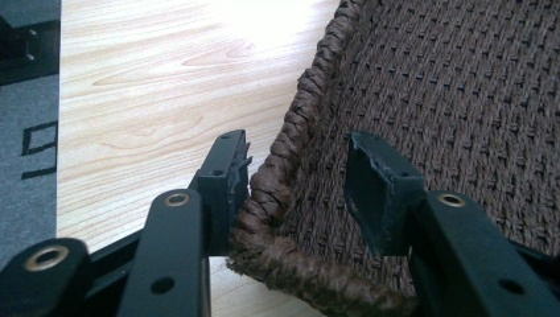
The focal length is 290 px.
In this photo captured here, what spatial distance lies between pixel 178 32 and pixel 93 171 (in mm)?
146

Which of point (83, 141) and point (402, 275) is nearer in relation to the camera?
point (402, 275)

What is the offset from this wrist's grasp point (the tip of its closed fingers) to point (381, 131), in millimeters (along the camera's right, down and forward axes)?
(66, -22, 104)

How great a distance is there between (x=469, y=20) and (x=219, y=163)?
294 mm

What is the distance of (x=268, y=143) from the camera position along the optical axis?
21.4 centimetres

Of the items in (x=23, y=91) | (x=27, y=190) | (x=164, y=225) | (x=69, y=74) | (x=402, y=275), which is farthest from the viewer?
(x=23, y=91)

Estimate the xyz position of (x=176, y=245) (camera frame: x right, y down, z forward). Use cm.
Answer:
(-2.2, 1.8, 6.0)

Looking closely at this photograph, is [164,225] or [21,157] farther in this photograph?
[21,157]

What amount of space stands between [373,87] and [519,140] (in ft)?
0.375

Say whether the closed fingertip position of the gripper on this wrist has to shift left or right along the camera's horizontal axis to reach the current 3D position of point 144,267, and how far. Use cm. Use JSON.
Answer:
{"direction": "left", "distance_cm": 3.6}

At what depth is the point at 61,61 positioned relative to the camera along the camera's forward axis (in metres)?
0.251

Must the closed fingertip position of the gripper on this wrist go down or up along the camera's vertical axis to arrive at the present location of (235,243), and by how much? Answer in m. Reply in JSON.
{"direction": "down", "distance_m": 0.024}

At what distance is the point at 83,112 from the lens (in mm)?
226

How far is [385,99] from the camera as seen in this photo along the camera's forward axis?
0.747 feet

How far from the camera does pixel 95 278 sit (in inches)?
2.53

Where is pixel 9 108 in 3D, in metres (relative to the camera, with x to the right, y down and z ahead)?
(-0.928, -0.171, 0.977)

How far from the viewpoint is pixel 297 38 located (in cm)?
26.0

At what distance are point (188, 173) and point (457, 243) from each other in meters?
0.176

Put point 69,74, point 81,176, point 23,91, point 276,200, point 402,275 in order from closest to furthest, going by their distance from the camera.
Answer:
point 276,200 < point 402,275 < point 81,176 < point 69,74 < point 23,91

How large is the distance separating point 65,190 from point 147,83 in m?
0.102

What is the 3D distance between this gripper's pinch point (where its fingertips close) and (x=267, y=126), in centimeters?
11.4

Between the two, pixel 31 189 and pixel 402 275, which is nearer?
pixel 402 275

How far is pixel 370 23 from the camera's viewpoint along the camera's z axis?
265mm

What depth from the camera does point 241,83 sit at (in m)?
0.238

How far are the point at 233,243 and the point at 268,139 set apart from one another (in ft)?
0.438

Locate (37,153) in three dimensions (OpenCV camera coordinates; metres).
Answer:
(-0.772, -0.015, 0.903)

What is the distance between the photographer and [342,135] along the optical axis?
8.46 inches
